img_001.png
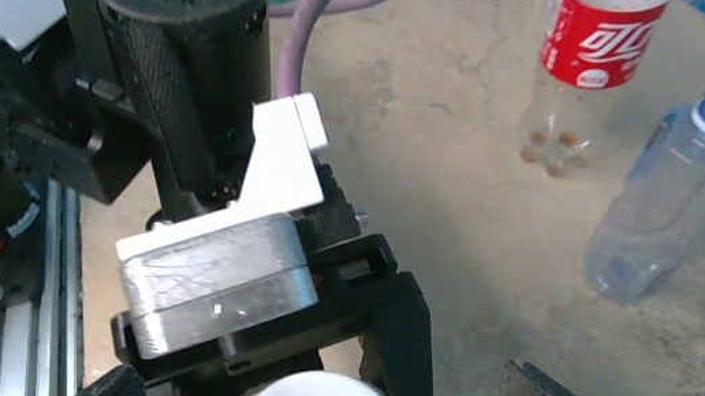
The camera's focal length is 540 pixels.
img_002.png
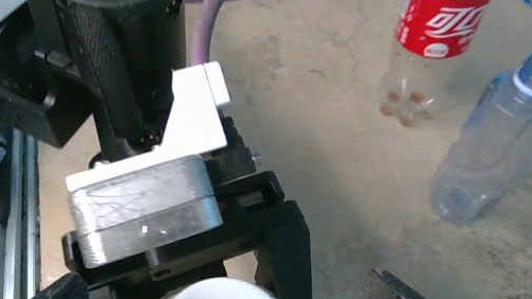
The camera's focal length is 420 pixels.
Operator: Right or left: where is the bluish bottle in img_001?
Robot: Right.
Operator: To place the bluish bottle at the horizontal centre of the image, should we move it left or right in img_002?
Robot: Left.
